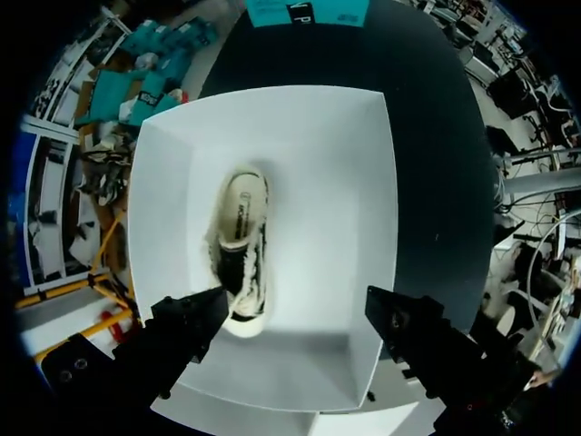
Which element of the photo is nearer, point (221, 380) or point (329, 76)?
point (221, 380)

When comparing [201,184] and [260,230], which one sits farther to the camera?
[201,184]

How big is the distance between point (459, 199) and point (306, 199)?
1.032 ft

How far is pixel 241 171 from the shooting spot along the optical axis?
0.861 feet

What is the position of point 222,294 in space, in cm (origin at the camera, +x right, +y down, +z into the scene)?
(-4.0, 3.8, 9.4)

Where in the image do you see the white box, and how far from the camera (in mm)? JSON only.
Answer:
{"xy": [162, 237], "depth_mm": 236}

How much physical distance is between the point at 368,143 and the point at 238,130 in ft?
0.596

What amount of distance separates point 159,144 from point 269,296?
0.294m

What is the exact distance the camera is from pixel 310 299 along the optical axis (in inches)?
11.60

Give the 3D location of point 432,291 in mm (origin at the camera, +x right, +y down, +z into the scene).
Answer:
(265, 131, 287)

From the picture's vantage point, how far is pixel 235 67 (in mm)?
296

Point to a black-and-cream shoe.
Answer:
(241, 241)

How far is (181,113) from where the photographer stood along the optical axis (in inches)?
6.96

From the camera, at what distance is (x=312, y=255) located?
0.293m

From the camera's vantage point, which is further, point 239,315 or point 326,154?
point 326,154

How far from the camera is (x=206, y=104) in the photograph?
0.557ft

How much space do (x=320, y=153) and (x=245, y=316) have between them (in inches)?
10.48

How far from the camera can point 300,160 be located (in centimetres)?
29.0

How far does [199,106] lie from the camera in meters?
0.172
